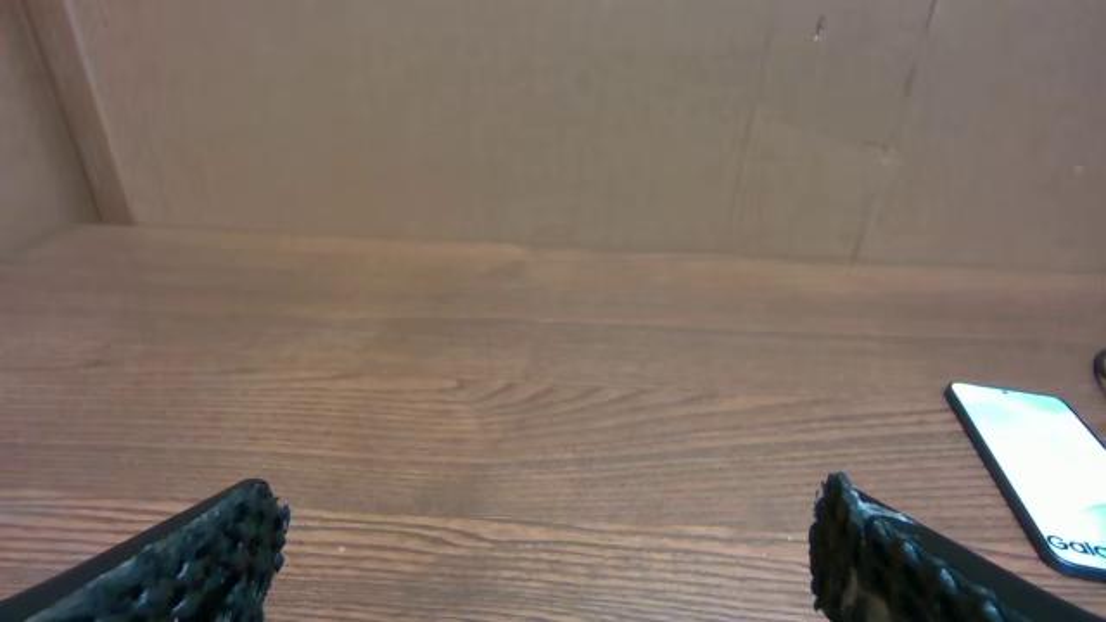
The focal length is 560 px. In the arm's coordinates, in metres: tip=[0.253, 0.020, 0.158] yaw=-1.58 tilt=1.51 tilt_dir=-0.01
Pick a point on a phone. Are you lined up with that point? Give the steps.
Phone: at (1042, 451)
Going straight down, the gripper lands: below the picture
Gap right in the picture ≈ 0.317 m
Gap up in the picture ≈ 0.197 m
Picture right, in the arm's axes = (cos(yaw), sin(yaw)) = (cos(-1.58), sin(-1.58)) = (-0.009, -1.000)
Picture up, in the arm's axes = (-sin(yaw), cos(yaw)) = (1.000, -0.009)
Move = gap right × picture right + gap up × picture up = 0.317 × (-0.009, -1.000) + 0.197 × (1.000, -0.009) = (0.194, -0.319) m
Target = tip + move = (0.253, 0.020) + (0.194, -0.319) = (0.447, -0.299) m
Distance to move = √(0.194² + (-0.319)²) = 0.373 m
Lined up (within 0.02 m)? 0.373 ≥ 0.02, so no
